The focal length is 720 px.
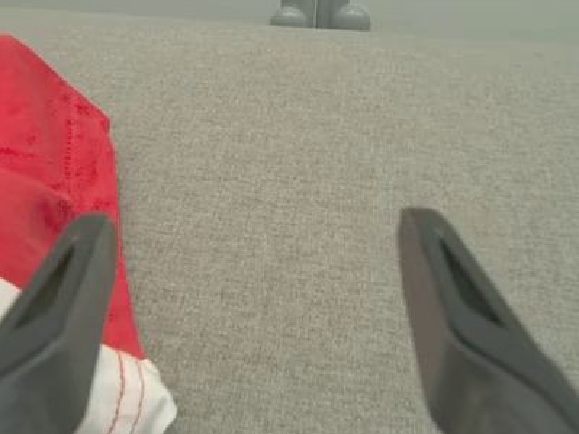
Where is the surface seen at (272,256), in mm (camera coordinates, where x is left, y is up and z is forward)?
(6, -13, 236)

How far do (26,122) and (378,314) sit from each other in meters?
0.126

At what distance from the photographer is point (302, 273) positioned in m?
0.231

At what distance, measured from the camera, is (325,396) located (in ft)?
0.644

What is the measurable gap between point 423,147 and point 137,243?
0.125m

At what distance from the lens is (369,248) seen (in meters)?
0.242

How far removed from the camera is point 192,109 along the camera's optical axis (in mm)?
308

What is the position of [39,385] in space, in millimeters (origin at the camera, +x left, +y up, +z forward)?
(28, -19, 81)

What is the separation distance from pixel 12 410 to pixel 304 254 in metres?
0.166

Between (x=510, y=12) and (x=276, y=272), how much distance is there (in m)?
0.509

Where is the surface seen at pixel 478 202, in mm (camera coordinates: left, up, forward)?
(-68, 6, 265)

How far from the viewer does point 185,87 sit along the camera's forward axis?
323mm

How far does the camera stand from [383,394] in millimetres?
199

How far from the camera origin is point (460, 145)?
0.969 ft

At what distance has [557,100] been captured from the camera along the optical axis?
334 mm

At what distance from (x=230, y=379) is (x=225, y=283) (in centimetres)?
3.6

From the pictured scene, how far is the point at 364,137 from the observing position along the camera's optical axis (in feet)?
0.973

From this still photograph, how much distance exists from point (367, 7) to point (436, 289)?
0.601 m
